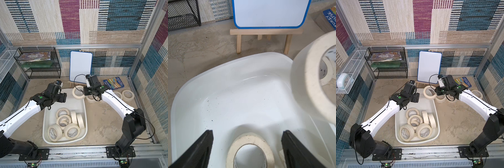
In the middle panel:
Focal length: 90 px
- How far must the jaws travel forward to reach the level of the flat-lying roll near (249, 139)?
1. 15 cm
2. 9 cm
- 2.
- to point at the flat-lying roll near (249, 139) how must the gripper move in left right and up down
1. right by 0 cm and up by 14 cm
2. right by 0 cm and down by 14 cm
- 2.
